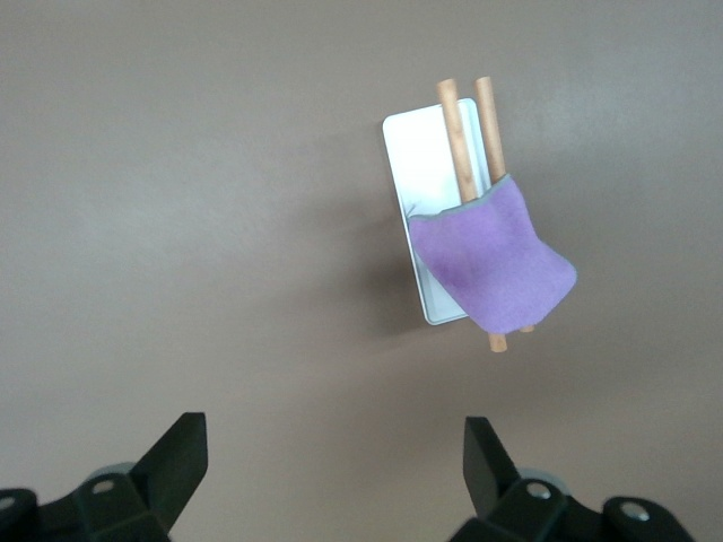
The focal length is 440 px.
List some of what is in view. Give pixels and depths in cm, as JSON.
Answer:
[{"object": "towel", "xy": [491, 262], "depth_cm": 37.9}]

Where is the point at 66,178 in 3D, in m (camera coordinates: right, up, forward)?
(-0.315, 0.102, 0.457)

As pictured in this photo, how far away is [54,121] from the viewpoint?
44.8cm

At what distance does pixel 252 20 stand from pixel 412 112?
0.19 m

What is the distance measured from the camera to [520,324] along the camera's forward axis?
39.8 centimetres

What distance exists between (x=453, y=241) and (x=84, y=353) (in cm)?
42.2

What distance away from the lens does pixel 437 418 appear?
545 mm

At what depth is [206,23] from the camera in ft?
1.47

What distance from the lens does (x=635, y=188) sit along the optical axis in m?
0.53

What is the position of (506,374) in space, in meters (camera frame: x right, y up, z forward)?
(0.177, -0.123, 0.546)

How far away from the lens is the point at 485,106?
0.39 meters

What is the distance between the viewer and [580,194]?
1.705ft

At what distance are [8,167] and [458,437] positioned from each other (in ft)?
1.94

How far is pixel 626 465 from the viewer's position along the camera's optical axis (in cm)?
58.6

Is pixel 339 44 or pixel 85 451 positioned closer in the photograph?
pixel 339 44

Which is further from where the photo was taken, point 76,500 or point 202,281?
point 202,281

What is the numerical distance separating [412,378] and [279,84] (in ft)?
1.21

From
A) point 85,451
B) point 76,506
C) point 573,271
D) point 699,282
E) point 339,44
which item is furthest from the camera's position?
point 699,282
